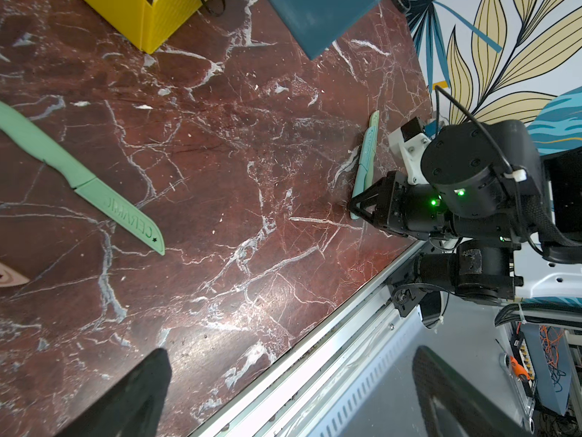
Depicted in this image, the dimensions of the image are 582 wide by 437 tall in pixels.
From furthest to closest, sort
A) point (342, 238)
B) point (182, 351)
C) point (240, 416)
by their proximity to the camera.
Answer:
point (342, 238) → point (240, 416) → point (182, 351)

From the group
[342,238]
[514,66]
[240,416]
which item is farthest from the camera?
[514,66]

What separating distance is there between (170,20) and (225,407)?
1.223 feet

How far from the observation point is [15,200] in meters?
0.191

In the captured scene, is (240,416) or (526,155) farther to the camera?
(240,416)

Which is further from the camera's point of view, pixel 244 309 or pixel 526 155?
pixel 244 309

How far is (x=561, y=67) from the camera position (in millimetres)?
471

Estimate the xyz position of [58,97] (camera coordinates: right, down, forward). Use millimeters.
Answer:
(-202, -98, 213)

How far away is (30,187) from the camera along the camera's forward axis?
197 millimetres

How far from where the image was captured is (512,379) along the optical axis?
63.8 cm

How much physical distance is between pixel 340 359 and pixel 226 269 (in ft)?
0.681

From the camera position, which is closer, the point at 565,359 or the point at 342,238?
the point at 342,238

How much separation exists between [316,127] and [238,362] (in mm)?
315

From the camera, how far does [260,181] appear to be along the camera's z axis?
31.7 cm

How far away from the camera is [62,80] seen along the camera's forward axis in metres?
0.217

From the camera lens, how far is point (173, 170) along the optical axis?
0.259 metres

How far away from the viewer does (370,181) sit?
0.431m

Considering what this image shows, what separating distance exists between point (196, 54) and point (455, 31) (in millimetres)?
615

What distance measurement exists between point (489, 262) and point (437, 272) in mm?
82

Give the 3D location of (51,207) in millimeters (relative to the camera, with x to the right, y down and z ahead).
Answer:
(-197, -8, 202)

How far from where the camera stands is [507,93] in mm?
541

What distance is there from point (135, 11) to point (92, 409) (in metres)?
0.270

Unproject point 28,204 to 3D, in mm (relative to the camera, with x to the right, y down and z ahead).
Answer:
(-208, -11, 195)
